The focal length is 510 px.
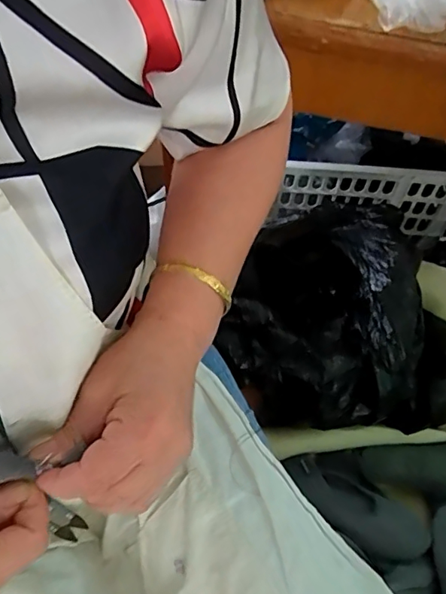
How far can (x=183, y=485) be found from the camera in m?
0.418

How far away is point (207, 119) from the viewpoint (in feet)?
1.105

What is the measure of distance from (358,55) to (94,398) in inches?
19.02

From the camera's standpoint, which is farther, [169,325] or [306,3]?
[306,3]

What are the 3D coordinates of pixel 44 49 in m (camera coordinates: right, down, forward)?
(-0.063, -0.087, 0.185)

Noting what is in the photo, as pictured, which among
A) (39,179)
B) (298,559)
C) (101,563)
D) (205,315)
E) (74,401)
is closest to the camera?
(39,179)

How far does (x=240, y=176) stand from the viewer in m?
0.360

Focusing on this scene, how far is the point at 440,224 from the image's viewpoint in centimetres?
100.6

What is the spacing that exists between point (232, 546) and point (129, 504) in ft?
0.461

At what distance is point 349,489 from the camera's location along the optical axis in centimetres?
77.9

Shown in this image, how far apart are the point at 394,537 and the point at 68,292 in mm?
683

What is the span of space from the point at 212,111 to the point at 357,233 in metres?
0.484

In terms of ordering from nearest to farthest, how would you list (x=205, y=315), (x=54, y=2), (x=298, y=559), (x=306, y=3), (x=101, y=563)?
(x=54, y=2) < (x=205, y=315) < (x=298, y=559) < (x=101, y=563) < (x=306, y=3)

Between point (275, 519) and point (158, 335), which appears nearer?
point (158, 335)

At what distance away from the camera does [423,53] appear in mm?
561

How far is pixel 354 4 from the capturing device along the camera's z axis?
0.605m

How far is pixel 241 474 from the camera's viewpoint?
16.47 inches

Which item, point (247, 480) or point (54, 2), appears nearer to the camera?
point (54, 2)

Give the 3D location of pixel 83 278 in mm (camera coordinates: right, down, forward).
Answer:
(-67, -8, 243)

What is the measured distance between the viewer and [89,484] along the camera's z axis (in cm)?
27.5

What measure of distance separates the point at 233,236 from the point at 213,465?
0.196m

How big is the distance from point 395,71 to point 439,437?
0.551 meters

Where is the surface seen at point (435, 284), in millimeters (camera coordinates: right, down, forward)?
(360, -19, 873)
